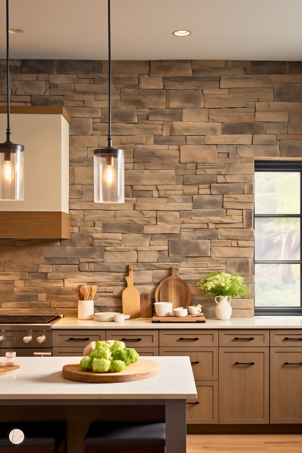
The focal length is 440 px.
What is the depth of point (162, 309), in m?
3.928
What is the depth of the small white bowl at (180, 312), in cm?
385.9
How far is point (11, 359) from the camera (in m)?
2.406
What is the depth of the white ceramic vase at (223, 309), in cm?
397.1
